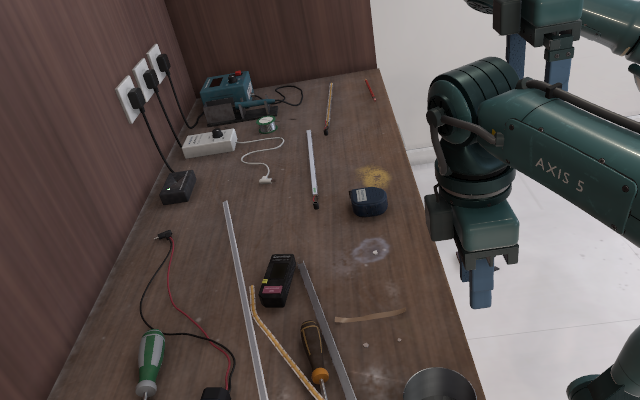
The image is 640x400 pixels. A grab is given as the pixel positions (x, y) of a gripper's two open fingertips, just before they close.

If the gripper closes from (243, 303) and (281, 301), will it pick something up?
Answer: No

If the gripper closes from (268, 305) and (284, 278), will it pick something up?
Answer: No

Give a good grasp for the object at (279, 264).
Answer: [[254, 286], [305, 280]]

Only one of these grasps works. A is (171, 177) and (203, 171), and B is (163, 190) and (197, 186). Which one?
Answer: B

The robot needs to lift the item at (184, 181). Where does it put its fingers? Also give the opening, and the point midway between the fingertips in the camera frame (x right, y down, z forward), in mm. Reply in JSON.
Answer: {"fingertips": [[158, 198], [196, 193]], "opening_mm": 87, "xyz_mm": [-319, -9, 1106]}

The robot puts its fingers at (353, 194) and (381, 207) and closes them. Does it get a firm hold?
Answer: No

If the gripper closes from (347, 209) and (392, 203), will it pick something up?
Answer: Yes

